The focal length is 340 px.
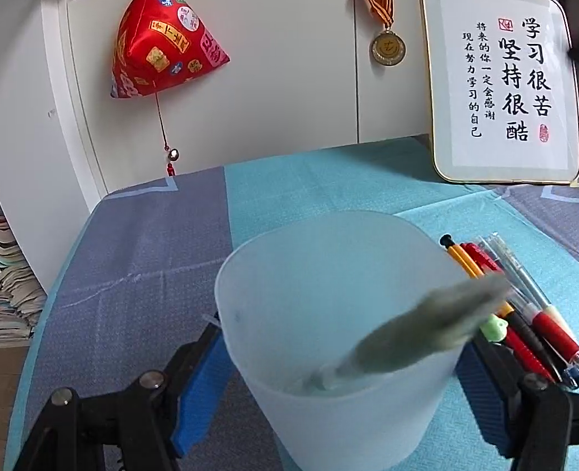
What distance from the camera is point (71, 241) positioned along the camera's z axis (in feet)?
1.940

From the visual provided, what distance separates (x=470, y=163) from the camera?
1.006 feet

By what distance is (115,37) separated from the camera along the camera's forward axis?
18.09 inches

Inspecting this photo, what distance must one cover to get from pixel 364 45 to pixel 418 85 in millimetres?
139

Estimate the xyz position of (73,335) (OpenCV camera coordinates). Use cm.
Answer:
(-16.1, 7.2, 20.5)

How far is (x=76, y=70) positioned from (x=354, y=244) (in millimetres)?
623

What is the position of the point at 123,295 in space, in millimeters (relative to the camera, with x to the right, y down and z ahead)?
(-129, 46, 236)

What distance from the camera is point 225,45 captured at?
0.505m

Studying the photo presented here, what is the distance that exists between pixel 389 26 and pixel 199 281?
537 mm

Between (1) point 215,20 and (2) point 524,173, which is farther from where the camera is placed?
(1) point 215,20

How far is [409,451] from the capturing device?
0.119 m

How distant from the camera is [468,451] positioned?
0.117 metres

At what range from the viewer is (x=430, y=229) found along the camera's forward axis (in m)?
0.258

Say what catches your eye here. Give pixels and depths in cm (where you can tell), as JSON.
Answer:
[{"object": "medal", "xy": [388, 48], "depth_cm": 53.3}, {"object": "green pen", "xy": [419, 323]}, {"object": "translucent white cup", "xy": [341, 340]}, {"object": "framed calligraphy board", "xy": [505, 84], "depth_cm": 28.2}, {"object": "red pouch", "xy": [163, 45], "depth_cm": 37.9}]

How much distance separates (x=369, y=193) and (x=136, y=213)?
244 millimetres

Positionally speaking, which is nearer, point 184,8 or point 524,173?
point 524,173

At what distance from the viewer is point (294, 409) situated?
0.074 m

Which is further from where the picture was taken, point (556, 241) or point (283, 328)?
point (556, 241)
